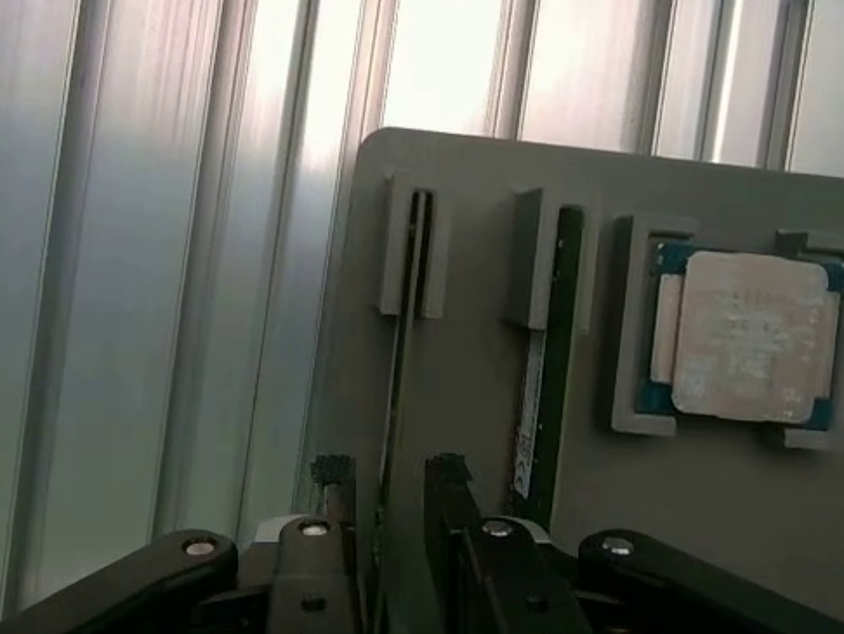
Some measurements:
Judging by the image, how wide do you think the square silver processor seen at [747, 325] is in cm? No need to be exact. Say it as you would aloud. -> Five centimetres.
